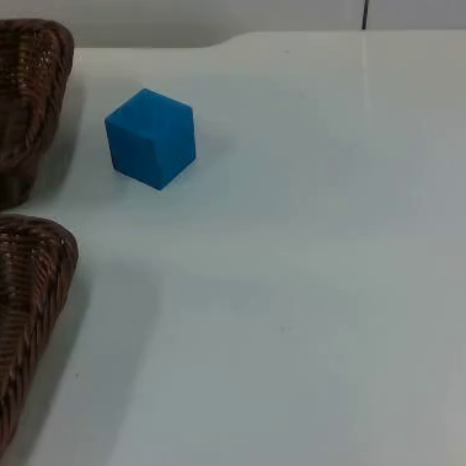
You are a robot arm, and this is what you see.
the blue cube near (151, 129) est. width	7.7cm.
